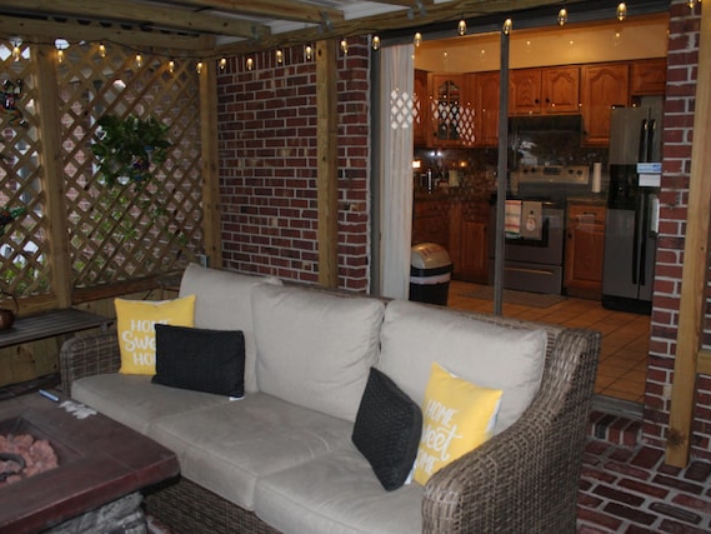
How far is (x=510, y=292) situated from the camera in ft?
14.7

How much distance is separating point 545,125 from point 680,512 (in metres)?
2.70

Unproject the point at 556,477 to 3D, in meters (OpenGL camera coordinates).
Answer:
(0.63, -0.66, -2.15)

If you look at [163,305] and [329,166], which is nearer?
[163,305]

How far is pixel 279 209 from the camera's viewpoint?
4.69 m

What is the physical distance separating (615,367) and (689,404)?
112cm

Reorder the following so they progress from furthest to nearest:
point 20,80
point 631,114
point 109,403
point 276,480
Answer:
point 631,114 → point 20,80 → point 109,403 → point 276,480

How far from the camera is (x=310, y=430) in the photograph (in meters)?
2.53

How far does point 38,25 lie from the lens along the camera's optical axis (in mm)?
3971

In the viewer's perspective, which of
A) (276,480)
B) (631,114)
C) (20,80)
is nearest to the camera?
(276,480)

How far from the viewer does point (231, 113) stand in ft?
16.1

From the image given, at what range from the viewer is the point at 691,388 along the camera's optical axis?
9.59 ft

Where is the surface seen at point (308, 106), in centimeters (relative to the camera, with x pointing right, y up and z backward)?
(-30, 102, -438)

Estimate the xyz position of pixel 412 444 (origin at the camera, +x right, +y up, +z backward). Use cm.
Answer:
(18, -54, -209)

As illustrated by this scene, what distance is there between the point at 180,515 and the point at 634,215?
388 cm

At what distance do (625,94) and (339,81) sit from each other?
8.10 feet

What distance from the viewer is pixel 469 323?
2341mm

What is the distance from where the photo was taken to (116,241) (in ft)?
15.1

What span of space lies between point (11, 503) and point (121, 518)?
1.28ft

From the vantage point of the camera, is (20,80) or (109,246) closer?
(20,80)

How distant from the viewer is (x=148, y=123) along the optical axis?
449 cm

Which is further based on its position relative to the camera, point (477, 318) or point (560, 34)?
point (560, 34)

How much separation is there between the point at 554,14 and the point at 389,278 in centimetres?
185
